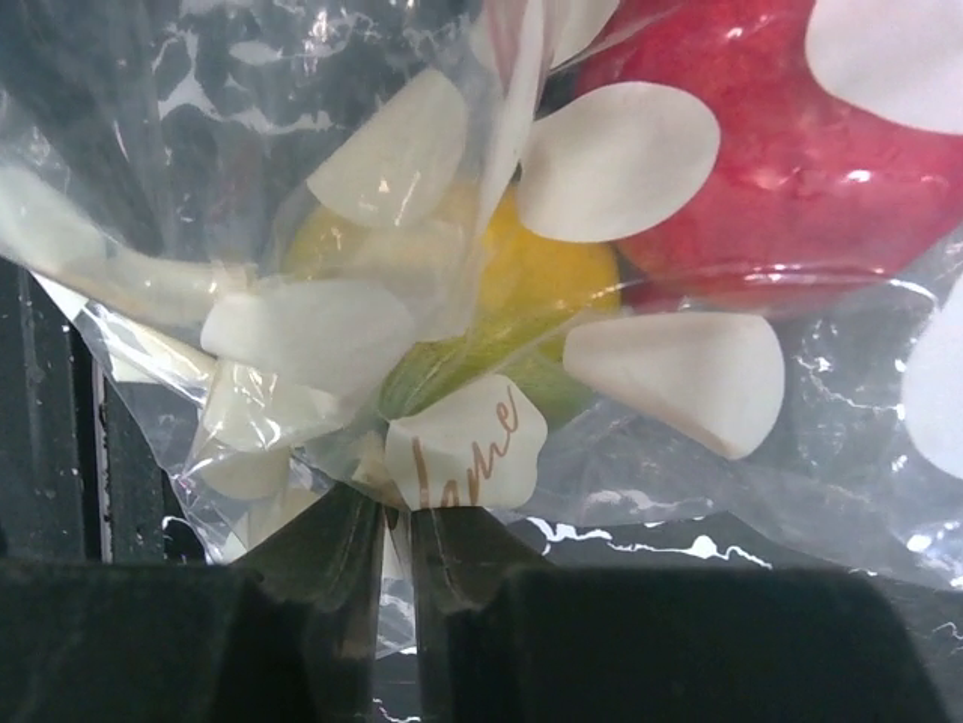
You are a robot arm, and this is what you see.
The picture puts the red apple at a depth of 113 mm.
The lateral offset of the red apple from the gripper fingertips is 78 mm right.
